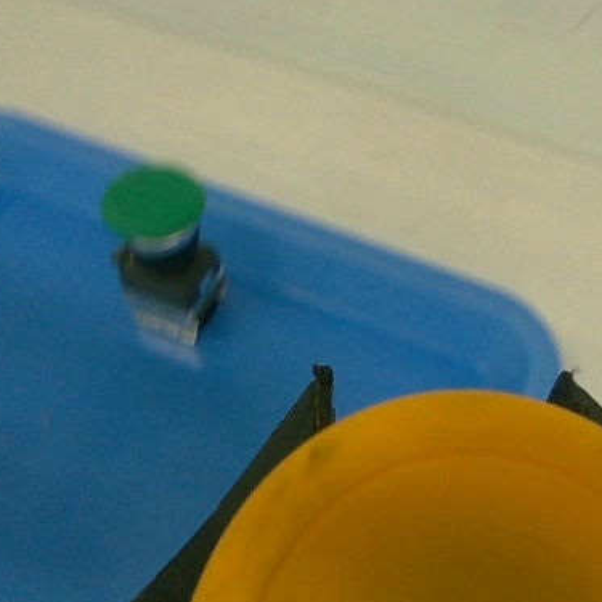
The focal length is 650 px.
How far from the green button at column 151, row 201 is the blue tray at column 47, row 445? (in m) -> approx 0.104 meters
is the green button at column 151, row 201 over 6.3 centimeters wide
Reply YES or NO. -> NO
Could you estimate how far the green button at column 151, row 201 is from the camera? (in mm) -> That's 235 millimeters.
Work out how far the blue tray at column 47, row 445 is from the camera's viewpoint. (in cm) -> Maybe 24.8 centimeters.
